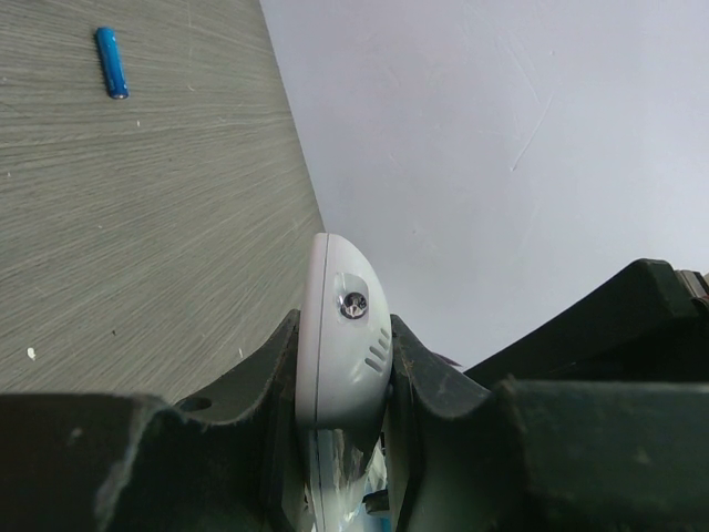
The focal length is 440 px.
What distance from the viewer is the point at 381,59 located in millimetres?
627

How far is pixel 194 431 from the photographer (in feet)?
0.141

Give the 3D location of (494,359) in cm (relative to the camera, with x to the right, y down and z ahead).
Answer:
(5.1, 3.4, 16.0)

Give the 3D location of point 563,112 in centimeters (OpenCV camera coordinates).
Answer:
(30.3, -22.7, 62.9)

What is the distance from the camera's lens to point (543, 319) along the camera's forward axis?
0.738 meters

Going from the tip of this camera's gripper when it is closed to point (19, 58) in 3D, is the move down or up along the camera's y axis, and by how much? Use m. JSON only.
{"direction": "up", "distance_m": 0.124}

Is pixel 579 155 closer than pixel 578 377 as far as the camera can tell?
No

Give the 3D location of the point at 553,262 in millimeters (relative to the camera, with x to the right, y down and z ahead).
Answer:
(322, -10, 706)

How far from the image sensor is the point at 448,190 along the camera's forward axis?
2.237 ft

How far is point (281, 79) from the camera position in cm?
64.2

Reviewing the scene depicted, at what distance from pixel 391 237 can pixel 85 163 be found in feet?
1.704

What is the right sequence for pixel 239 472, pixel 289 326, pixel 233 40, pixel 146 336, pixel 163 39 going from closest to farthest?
pixel 239 472
pixel 289 326
pixel 146 336
pixel 163 39
pixel 233 40

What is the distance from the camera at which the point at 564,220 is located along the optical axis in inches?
26.82

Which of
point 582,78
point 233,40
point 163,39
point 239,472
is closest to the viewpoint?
point 239,472

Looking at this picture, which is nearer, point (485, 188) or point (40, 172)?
point (40, 172)

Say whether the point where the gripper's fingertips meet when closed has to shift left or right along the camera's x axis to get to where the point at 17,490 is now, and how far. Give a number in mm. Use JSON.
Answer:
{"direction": "left", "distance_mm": 20}

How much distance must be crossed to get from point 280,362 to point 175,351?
0.220 meters

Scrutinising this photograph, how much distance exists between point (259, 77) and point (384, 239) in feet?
1.025

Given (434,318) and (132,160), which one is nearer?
(132,160)

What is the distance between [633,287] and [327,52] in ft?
1.994

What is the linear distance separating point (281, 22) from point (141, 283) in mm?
509

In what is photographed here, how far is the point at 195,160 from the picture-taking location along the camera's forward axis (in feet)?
1.177

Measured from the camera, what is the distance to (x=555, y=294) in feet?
2.369

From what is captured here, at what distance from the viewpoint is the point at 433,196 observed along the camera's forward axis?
27.08 inches

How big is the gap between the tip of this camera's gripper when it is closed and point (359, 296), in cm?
5.7

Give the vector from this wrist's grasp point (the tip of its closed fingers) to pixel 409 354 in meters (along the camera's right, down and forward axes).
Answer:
(0.016, 0.002, -0.046)

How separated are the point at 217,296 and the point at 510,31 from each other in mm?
538
